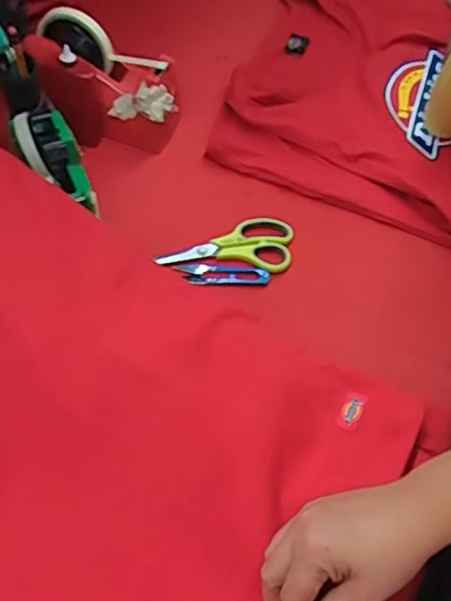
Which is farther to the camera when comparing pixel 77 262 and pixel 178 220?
pixel 178 220

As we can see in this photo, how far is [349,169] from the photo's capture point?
0.762 meters

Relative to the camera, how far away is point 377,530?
40.4cm

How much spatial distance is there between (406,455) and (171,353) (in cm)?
23.2

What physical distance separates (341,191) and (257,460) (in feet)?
1.238

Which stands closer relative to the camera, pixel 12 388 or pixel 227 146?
pixel 12 388

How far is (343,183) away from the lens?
0.745 m

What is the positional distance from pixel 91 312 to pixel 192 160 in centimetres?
30.8

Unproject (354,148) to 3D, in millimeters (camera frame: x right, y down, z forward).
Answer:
(164, -192, 765)

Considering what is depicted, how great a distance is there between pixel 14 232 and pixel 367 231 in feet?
1.326

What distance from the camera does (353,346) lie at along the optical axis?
1.996 feet

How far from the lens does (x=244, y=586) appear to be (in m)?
0.459

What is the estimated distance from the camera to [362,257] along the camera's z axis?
0.696 m

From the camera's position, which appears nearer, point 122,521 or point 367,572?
point 367,572

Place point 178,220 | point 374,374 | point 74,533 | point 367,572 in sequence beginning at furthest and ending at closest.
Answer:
point 178,220 → point 374,374 → point 74,533 → point 367,572

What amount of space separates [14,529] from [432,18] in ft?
3.028

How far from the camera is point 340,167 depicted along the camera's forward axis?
2.498 feet

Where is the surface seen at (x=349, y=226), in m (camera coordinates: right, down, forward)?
(0.149, -0.088, 0.716)

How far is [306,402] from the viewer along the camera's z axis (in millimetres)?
554

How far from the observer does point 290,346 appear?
58.2 centimetres

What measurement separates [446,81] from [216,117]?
0.290 metres

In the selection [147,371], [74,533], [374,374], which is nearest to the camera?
[74,533]

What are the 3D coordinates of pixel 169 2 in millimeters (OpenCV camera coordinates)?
(-84, -449, 930)
